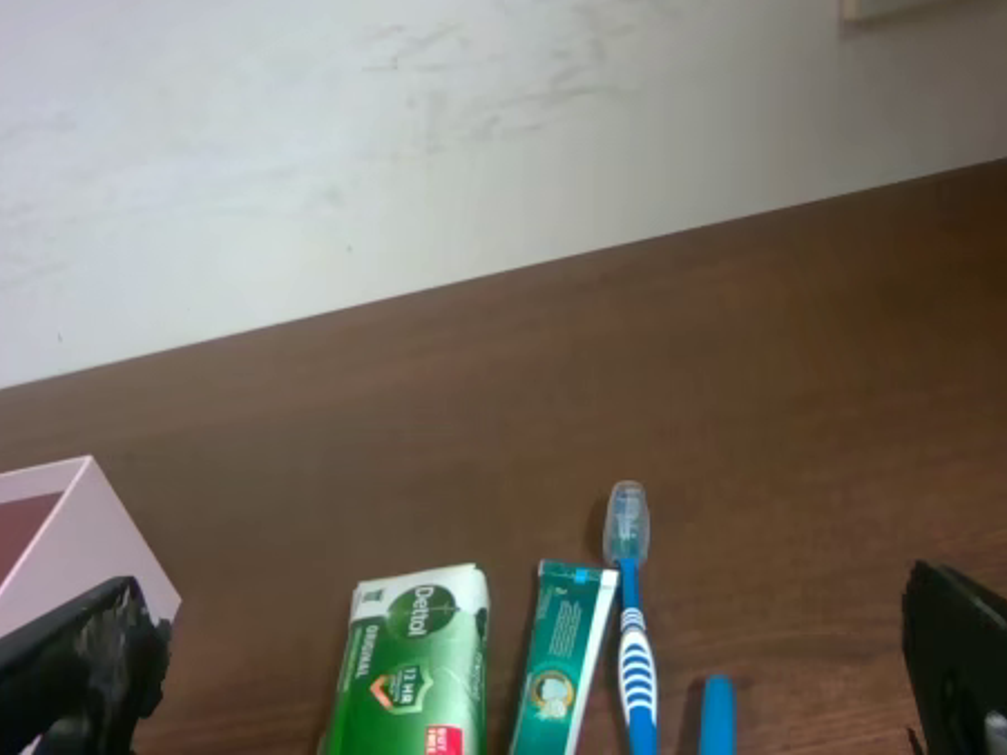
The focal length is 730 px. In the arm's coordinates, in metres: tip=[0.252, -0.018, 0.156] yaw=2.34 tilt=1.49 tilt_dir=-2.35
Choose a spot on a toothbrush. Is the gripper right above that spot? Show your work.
Toothbrush: at (626, 523)
Going straight down, the gripper lands: below the image
Error right in the image ≈ 0.024 m
Error up in the image ≈ 0.169 m
Image right, in the arm's axes = (cos(yaw), sin(yaw)) = (cos(2.34), sin(2.34)) = (-0.696, 0.718)
Image up, in the arm's axes = (-sin(yaw), cos(yaw)) = (-0.718, -0.696)
Move = error right × image right + error up × image up = 0.024 × (-0.696, 0.718) + 0.169 × (-0.718, -0.696) = (-0.138, -0.100) m
Goal = tip + move = (0.252, -0.018) + (-0.138, -0.100) = (0.114, -0.118) m
Length of the move = √((-0.138)² + (-0.100)²) = 0.170 m
Lined up (within 0.02 m)? 0.170 ≥ 0.02, so no
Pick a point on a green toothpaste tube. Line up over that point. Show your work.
Green toothpaste tube: at (577, 588)
Going straight down, the gripper lands: below the image
Error right in the image ≈ -0.001 m
Error up in the image ≈ 0.147 m
Image right, in the arm's axes = (cos(yaw), sin(yaw)) = (cos(2.34), sin(2.34)) = (-0.696, 0.718)
Image up, in the arm's axes = (-sin(yaw), cos(yaw)) = (-0.718, -0.696)
Move = error right × image right + error up × image up = -0.001 × (-0.696, 0.718) + 0.147 × (-0.718, -0.696) = (-0.105, -0.103) m
Goal = tip + move = (0.252, -0.018) + (-0.105, -0.103) = (0.147, -0.121) m
Length of the move = √((-0.105)² + (-0.103)²) = 0.147 m
Already lined up (within 0.02 m)? 0.147 ≥ 0.02, so no
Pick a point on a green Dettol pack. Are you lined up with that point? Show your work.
Green Dettol pack: at (411, 669)
Going straight down, the gripper lands: below the image
Error right in the image ≈ -0.060 m
Error up in the image ≈ 0.102 m
Image right, in the arm's axes = (cos(yaw), sin(yaw)) = (cos(2.34), sin(2.34)) = (-0.696, 0.718)
Image up, in the arm's axes = (-sin(yaw), cos(yaw)) = (-0.718, -0.696)
Move = error right × image right + error up × image up = -0.060 × (-0.696, 0.718) + 0.102 × (-0.718, -0.696) = (-0.031, -0.114) m
Goal = tip + move = (0.252, -0.018) + (-0.031, -0.114) = (0.221, -0.132) m
Length of the move = √((-0.031)² + (-0.114)²) = 0.118 m
Lined up (within 0.02 m)? 0.118 ≥ 0.02, so no
